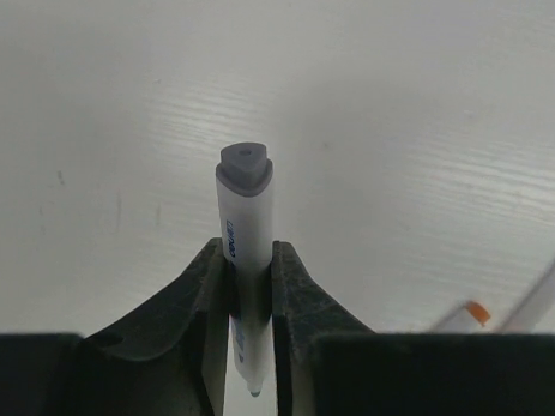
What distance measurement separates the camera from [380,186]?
9.33 inches

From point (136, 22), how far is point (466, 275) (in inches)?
8.29

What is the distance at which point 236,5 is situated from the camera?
0.741 ft

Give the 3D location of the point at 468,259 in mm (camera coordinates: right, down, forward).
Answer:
(97, 26, 241)

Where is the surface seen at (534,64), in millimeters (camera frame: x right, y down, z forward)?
(124, -69, 224)

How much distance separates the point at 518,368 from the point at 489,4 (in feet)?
0.765

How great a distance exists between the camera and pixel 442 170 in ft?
0.769

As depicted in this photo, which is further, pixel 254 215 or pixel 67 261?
pixel 67 261

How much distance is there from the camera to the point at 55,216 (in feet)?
0.808

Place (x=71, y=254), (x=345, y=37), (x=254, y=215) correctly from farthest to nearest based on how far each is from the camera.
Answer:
(x=71, y=254) → (x=345, y=37) → (x=254, y=215)

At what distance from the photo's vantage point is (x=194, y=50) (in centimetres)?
23.0

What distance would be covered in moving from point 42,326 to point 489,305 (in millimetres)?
240

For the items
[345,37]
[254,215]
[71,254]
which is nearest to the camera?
[254,215]

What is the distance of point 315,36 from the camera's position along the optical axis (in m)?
0.227

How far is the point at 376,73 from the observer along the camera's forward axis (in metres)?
0.228

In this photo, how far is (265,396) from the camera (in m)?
0.257

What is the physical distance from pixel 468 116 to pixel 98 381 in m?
0.225

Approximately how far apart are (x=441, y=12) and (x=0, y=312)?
0.915 ft

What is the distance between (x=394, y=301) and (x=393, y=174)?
66 mm

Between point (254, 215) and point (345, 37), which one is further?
point (345, 37)

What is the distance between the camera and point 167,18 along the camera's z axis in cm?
22.8

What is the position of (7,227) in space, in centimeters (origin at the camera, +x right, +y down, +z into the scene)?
(-14.5, 1.0, 24.8)
